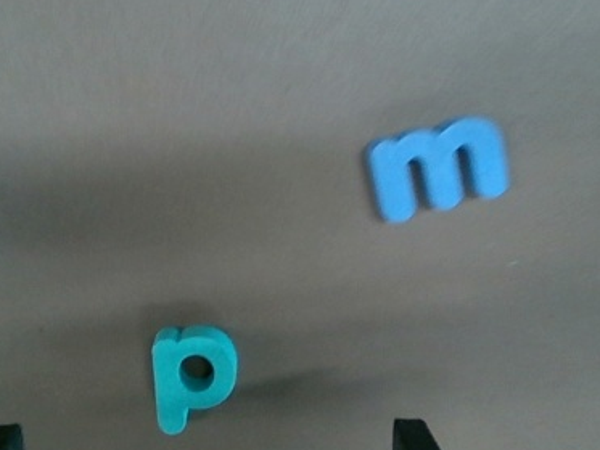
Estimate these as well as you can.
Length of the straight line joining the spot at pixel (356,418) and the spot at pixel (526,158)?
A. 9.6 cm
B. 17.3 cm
A
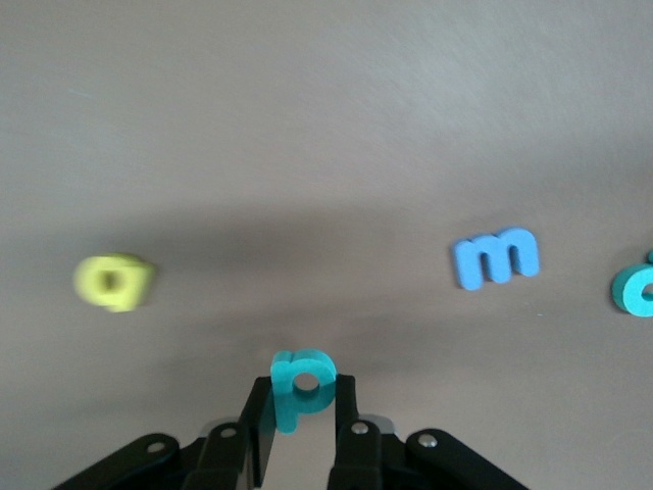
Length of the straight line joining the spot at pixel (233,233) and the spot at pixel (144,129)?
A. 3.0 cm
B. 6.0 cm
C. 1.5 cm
B
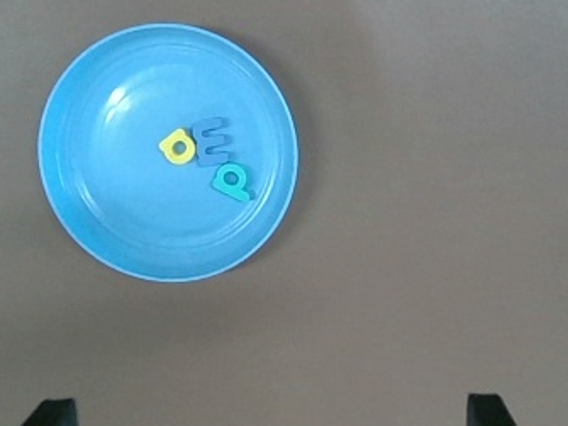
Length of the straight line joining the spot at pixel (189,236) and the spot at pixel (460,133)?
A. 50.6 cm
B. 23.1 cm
B
